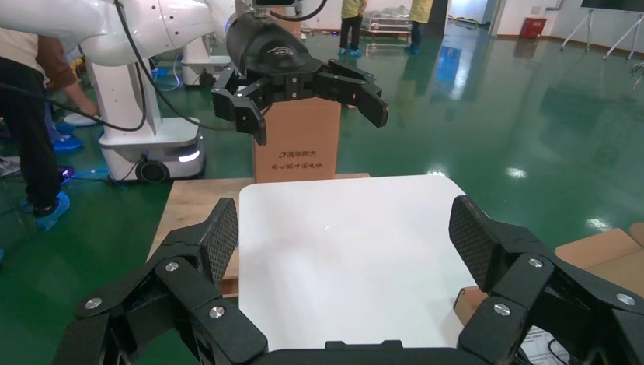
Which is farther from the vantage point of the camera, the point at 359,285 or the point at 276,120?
the point at 276,120

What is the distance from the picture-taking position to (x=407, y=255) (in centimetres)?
66.9

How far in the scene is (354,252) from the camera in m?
0.68

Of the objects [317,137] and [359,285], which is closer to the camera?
[359,285]

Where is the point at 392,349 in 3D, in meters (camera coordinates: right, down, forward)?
(0.014, 0.034, 0.068)

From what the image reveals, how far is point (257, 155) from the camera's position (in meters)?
1.64

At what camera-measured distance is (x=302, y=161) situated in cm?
171.2

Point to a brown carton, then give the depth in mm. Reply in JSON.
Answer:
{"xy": [297, 145], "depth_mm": 1660}

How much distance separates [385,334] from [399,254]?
0.599 feet

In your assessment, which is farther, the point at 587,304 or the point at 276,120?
the point at 276,120

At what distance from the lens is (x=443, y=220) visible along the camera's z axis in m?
0.76

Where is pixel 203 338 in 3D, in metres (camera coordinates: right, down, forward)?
(-0.028, 0.036, 0.079)

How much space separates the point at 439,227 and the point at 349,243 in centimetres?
20.9

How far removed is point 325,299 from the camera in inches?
22.87

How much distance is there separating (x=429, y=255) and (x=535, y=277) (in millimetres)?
613

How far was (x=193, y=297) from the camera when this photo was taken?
8.6 cm

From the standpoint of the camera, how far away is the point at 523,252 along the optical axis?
10.4 cm

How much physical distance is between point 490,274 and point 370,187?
29.71 inches
